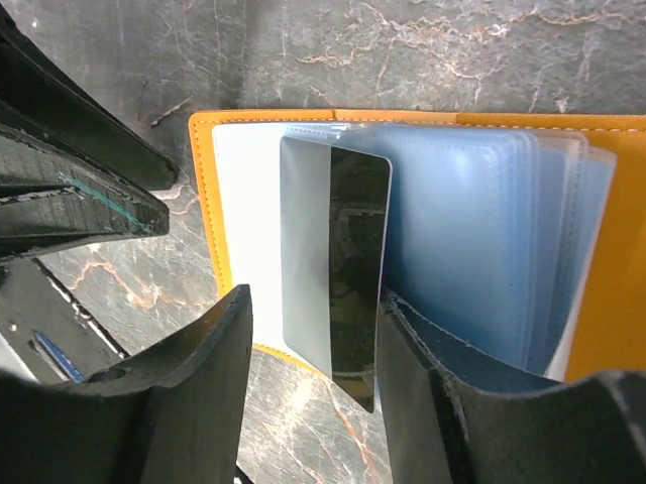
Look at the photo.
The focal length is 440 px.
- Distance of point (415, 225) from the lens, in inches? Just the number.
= 4.6
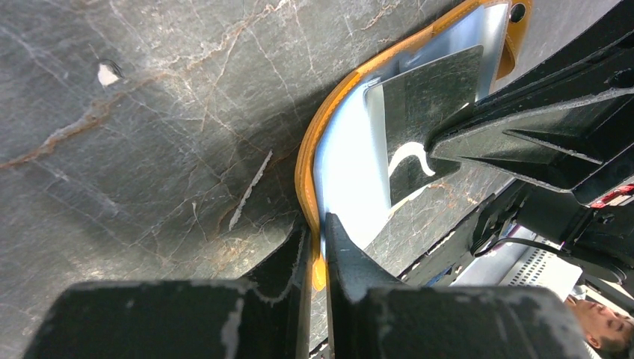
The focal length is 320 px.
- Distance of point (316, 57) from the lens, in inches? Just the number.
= 4.4
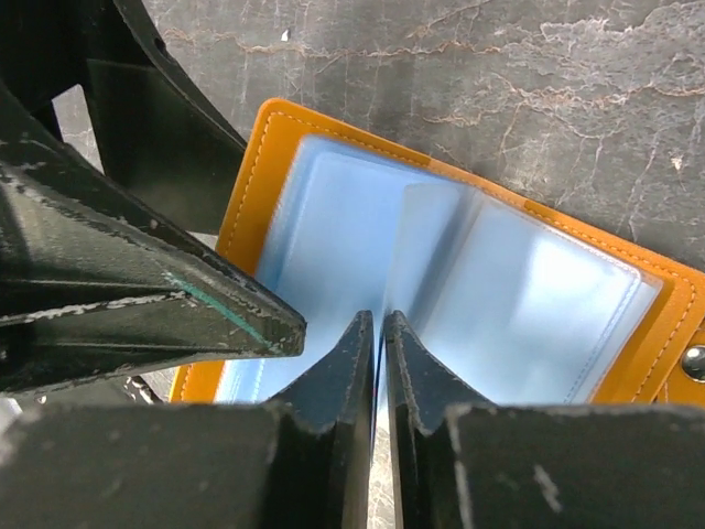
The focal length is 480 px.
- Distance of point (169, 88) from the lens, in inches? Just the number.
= 6.0
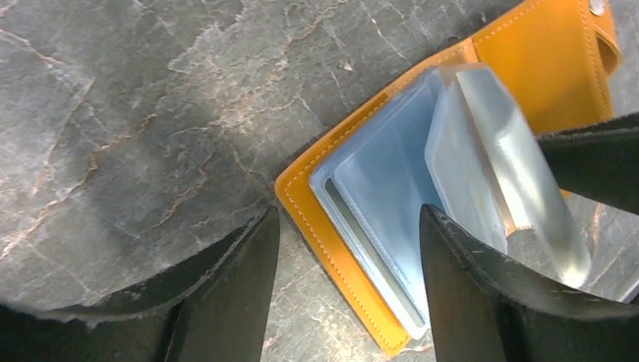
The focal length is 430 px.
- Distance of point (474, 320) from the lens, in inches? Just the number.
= 3.2
